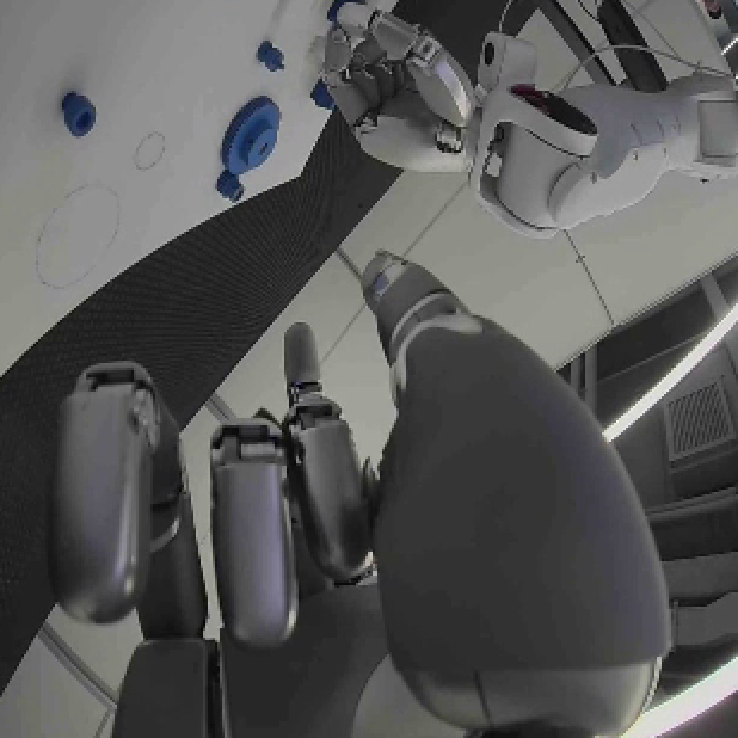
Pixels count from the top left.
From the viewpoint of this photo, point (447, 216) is 59 in away.
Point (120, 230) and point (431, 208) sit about 60 in from each other.
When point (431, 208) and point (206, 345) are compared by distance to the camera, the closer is point (206, 345).
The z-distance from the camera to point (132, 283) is 10 in.
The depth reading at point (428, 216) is 61 in.
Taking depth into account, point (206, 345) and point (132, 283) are 14 in apart.
